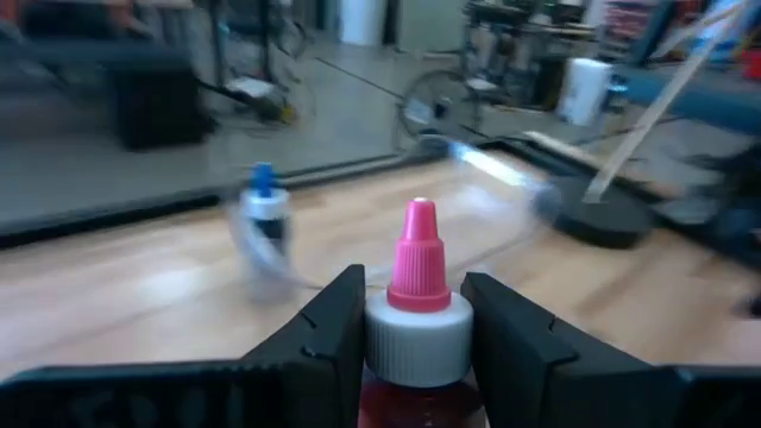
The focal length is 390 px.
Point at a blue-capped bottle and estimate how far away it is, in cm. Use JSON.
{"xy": [265, 197], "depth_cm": 28.2}
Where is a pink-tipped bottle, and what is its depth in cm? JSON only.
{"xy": [419, 315], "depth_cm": 8.7}
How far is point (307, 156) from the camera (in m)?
2.69
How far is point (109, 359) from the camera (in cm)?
26.7
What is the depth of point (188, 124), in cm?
266.8
